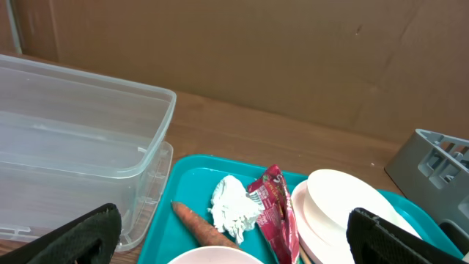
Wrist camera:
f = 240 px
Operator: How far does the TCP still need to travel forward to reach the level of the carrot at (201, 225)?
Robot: Around 0.117 m to go.
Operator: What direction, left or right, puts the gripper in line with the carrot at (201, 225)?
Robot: Left!
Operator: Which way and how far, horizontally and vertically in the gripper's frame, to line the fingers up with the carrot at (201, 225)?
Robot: The gripper should go 0.036 m to the left and 0.132 m down.
